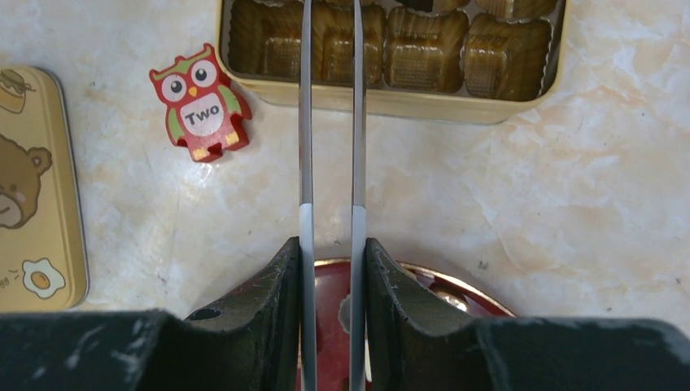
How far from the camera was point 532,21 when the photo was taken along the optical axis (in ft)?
0.60

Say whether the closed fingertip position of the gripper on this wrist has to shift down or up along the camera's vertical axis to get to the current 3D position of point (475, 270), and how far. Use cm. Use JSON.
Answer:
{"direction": "down", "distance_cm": 2.9}

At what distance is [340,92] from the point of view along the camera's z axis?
0.629 feet

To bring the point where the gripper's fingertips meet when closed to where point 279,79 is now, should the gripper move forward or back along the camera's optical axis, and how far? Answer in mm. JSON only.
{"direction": "forward", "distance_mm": 39}

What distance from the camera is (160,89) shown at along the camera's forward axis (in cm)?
23.5

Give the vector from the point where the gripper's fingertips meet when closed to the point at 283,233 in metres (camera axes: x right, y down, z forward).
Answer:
(-0.040, 0.005, 0.103)

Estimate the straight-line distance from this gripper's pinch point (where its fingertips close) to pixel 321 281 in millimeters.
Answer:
97

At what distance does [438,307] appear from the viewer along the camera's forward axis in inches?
3.10

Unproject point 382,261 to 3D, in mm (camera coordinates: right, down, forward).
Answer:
(12, 20, 112)

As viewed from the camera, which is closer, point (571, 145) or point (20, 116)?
point (571, 145)

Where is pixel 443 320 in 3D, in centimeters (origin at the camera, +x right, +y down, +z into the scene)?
(1.9, 2.4, 6.9)

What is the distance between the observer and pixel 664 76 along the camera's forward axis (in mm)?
223

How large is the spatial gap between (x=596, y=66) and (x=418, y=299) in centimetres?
23.1

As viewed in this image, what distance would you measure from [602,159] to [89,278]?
0.38 metres

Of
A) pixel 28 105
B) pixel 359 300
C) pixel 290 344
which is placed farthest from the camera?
pixel 28 105

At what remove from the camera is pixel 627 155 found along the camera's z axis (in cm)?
22.7

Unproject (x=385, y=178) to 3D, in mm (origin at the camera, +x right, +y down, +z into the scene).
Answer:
(27, -13, 243)

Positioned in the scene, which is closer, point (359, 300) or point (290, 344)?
point (290, 344)

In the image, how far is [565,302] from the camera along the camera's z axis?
236 millimetres

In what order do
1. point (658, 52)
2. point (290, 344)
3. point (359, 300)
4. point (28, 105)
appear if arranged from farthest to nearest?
point (28, 105) → point (658, 52) → point (359, 300) → point (290, 344)

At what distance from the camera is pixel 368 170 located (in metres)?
0.24

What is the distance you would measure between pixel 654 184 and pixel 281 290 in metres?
0.26

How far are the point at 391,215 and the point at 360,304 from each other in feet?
0.42

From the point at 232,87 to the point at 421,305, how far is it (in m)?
0.21

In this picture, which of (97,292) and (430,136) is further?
(97,292)

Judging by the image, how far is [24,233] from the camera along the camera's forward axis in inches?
10.14

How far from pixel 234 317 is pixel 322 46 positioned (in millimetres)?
196
